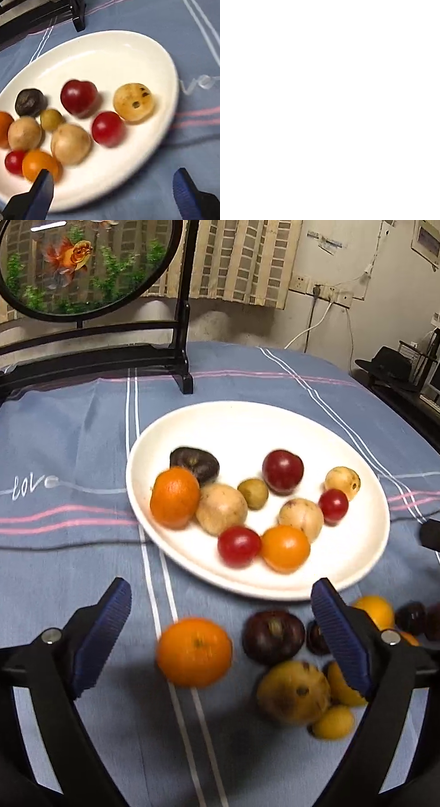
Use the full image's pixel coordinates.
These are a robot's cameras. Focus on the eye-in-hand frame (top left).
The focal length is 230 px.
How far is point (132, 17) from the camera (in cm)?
37.2
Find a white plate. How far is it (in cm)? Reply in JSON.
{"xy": [136, 58], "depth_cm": 27.7}
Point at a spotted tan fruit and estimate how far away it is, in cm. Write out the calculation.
Location: (133, 101)
Edges: (117, 113), (150, 91)
Size in pixels = √((150 - 117)² + (113 - 91)²) = 40 px
Actual size ≈ 3.7 cm
Distance = focal length · actual size / size in pixels = 230 · 3.7 / 40 = 21.3 cm
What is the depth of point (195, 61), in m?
0.251
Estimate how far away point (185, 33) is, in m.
0.289
